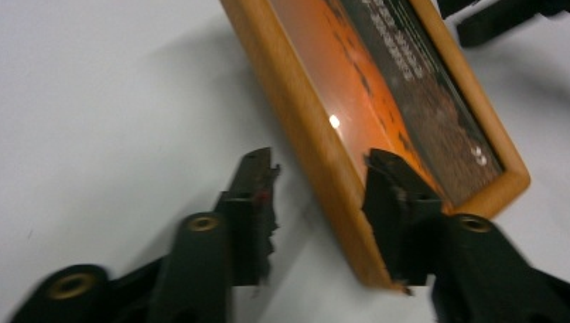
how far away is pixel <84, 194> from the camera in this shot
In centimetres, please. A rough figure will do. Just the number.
13

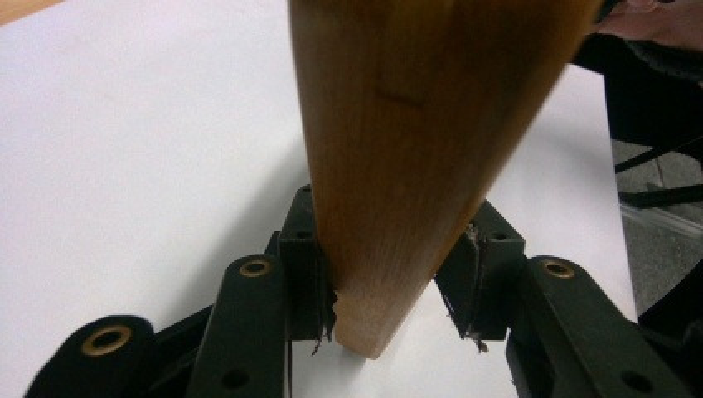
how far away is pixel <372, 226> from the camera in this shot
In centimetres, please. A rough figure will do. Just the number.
6

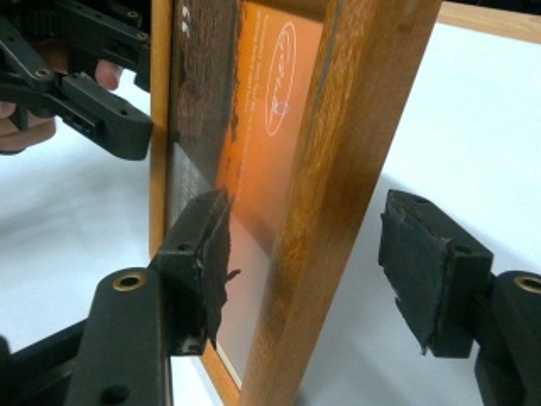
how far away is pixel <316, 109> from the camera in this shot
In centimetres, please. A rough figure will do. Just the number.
7

